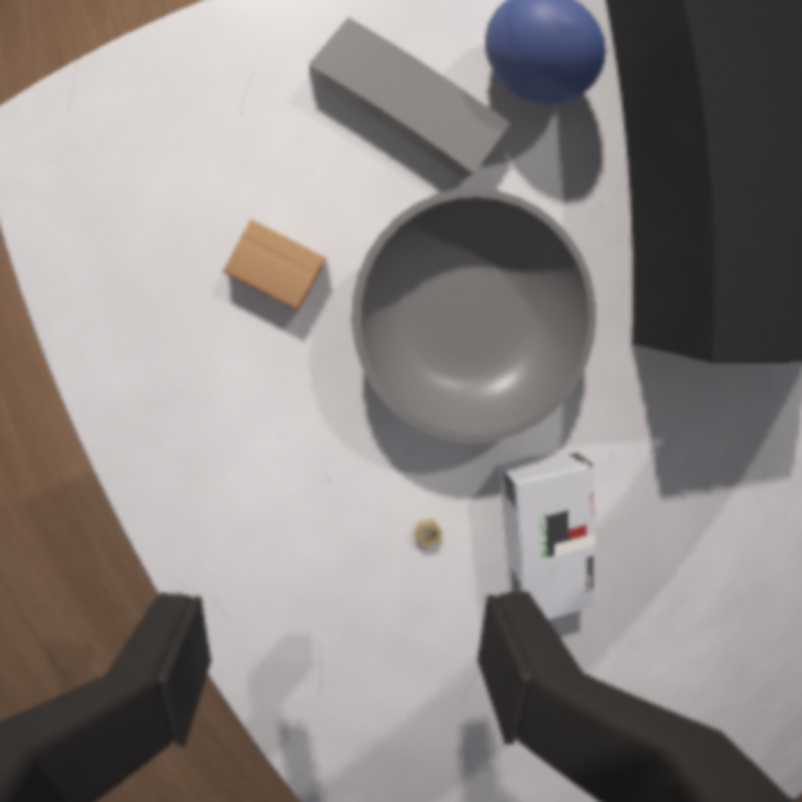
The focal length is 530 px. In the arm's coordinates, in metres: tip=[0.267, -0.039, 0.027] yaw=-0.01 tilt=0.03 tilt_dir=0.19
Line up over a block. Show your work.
Block: at (275, 263)
Spot straight below the gripper: (337, 490)
Gap right in the picture ≈ -0.021 m
Gap up in the picture ≈ 0.084 m
Picture right, in the arm's axes = (cos(yaw), sin(yaw)) = (cos(-0.01), sin(-0.01)) = (1.000, -0.010)
Picture up, in the arm's axes = (-sin(yaw), cos(yaw)) = (0.010, 1.000)
Move = gap right × picture right + gap up × picture up = -0.021 × (1.000, -0.010) + 0.084 × (0.010, 1.000) = (-0.020, 0.084) m
Target = tip + move = (0.267, -0.039) + (-0.020, 0.084) = (0.247, 0.045) m
Length of the move = √((-0.020)² + 0.084²) = 0.086 m
Lined up to begin with (within 0.02 m)? 0.086 ≥ 0.02, so no
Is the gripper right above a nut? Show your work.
Nut: at (432, 538)
Spot straight below the gripper: (337, 490)
Gap right in the picture ≈ 0.037 m
Gap up in the picture ≈ -0.020 m
Picture right, in the arm's axes = (cos(yaw), sin(yaw)) = (cos(-0.01), sin(-0.01)) = (1.000, -0.010)
Picture up, in the arm's axes = (-sin(yaw), cos(yaw)) = (0.010, 1.000)
Move = gap right × picture right + gap up × picture up = 0.037 × (1.000, -0.010) + (-0.020) × (0.010, 1.000) = (0.037, -0.020) m
Target = tip + move = (0.267, -0.039) + (0.037, -0.020) = (0.304, -0.059) m
Length of the move = √(0.037² + (-0.020)²) = 0.042 m
Lined up (within 0.02 m)? 0.042 ≥ 0.02, so no
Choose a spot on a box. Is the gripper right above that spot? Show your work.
Box: at (551, 528)
Spot straight below the gripper: (337, 490)
Gap right in the picture ≈ 0.078 m
Gap up in the picture ≈ -0.010 m
Picture right, in the arm's axes = (cos(yaw), sin(yaw)) = (cos(-0.01), sin(-0.01)) = (1.000, -0.010)
Picture up, in the arm's axes = (-sin(yaw), cos(yaw)) = (0.010, 1.000)
Move = gap right × picture right + gap up × picture up = 0.078 × (1.000, -0.010) + (-0.010) × (0.010, 1.000) = (0.078, -0.011) m
Target = tip + move = (0.267, -0.039) + (0.078, -0.011) = (0.345, -0.050) m
Length of the move = √(0.078² + (-0.011)²) = 0.079 m
Lined up (within 0.02 m)? 0.079 ≥ 0.02, so no
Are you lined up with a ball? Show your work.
Ball: at (544, 46)
Spot straight below the gripper: (337, 490)
Gap right in the picture ≈ 0.063 m
Gap up in the picture ≈ 0.155 m
Picture right, in the arm's axes = (cos(yaw), sin(yaw)) = (cos(-0.01), sin(-0.01)) = (1.000, -0.010)
Picture up, in the arm's axes = (-sin(yaw), cos(yaw)) = (0.010, 1.000)
Move = gap right × picture right + gap up × picture up = 0.063 × (1.000, -0.010) + 0.155 × (0.010, 1.000) = (0.065, 0.154) m
Target = tip + move = (0.267, -0.039) + (0.065, 0.154) = (0.332, 0.115) m
Length of the move = √(0.065² + 0.154²) = 0.167 m
Lined up (within 0.02 m)? 0.167 ≥ 0.02, so no
